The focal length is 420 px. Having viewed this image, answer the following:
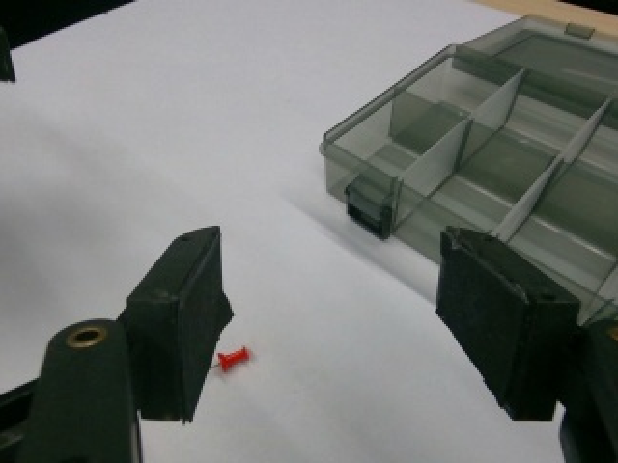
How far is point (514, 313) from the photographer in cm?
7.1

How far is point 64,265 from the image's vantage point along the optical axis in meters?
0.224

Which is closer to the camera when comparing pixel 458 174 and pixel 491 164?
pixel 491 164

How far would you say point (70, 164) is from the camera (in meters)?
0.276

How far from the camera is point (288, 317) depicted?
0.659 ft

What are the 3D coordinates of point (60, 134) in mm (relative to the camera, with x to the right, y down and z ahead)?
(-180, -71, 297)

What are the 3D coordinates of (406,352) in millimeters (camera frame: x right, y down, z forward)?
(43, 54, 189)

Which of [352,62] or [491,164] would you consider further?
[352,62]

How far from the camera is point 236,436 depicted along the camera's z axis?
0.168 metres

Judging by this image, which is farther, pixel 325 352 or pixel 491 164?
pixel 491 164

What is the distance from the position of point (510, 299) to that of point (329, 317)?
134 millimetres

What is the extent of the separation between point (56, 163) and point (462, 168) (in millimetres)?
262

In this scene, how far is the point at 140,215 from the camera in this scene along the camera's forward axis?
0.245m

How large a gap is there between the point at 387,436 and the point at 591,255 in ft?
0.459

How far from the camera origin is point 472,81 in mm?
280

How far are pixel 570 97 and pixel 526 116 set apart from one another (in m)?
0.029

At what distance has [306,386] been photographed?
0.180 metres
